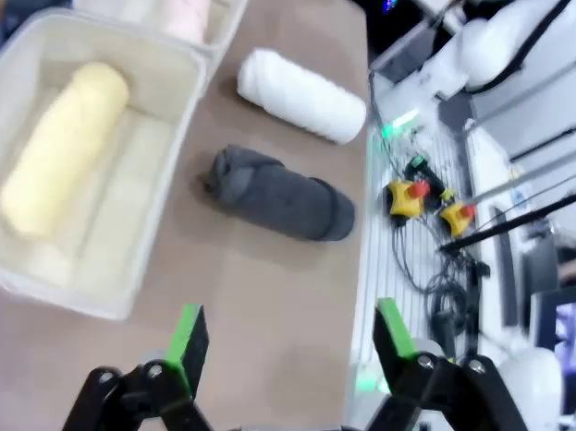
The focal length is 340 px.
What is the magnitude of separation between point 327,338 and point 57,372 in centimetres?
35.4

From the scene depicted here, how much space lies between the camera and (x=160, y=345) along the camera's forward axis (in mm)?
342

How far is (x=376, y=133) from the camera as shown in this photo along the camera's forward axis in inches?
34.61

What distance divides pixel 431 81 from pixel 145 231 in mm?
787

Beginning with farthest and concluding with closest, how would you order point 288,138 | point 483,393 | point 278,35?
1. point 278,35
2. point 288,138
3. point 483,393

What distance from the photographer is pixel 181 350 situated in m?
0.106

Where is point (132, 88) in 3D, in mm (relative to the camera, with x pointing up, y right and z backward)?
(163, -197, -374)

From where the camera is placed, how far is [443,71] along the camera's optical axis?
73.1 cm

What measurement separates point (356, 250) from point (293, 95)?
260 mm

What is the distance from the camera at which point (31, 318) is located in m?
0.277

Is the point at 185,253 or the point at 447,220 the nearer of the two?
the point at 185,253

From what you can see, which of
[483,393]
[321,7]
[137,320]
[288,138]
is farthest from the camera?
[321,7]

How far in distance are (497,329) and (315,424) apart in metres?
0.766

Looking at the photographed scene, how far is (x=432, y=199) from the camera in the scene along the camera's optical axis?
88.5cm

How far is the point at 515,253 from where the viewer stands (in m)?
1.042

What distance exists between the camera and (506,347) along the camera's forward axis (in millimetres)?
853

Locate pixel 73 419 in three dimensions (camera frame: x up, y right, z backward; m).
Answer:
(-0.057, -0.060, -0.067)

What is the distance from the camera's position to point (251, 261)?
0.433m

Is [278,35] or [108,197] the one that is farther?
[278,35]

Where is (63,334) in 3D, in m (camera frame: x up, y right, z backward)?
(-0.129, -0.245, -0.291)

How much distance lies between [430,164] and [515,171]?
72.5 centimetres

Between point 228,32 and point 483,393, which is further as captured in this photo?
point 228,32

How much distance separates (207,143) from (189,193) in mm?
82
